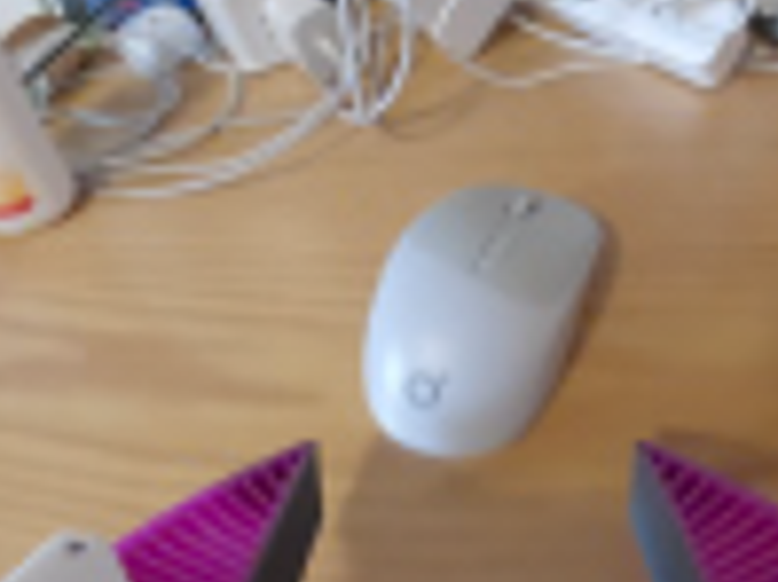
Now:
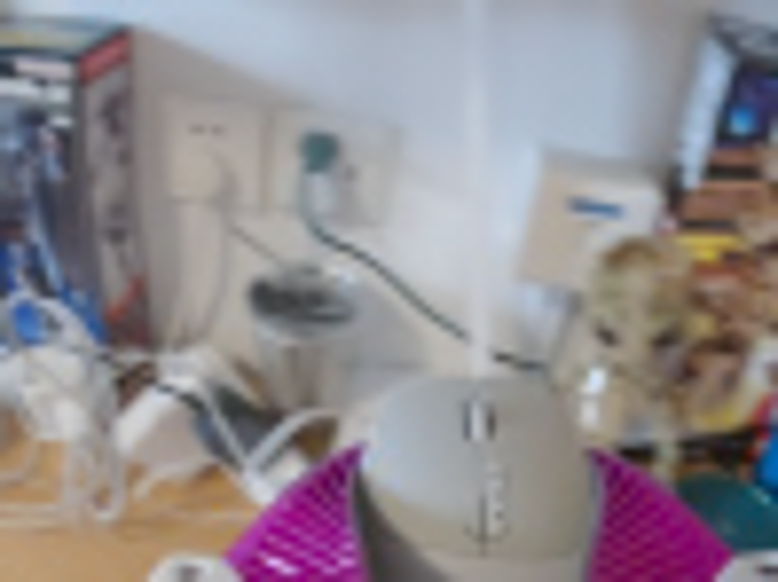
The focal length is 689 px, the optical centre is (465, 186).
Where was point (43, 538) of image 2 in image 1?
[275, 181]
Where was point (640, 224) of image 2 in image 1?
out of view
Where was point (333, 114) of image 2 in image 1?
out of view
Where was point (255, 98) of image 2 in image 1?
out of view
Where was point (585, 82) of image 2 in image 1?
out of view
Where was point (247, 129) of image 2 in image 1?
out of view
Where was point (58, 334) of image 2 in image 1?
out of view
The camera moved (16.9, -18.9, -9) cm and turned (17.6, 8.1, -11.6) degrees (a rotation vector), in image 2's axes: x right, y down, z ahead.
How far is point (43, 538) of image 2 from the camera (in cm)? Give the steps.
Match in image 1: (275, 181)
Lens distortion: too large to triangulate
Estimated depth ≈ 38.1 cm
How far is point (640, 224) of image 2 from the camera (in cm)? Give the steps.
Match in image 1: out of view, so can't triangulate
Estimated depth ≈ 46.6 cm
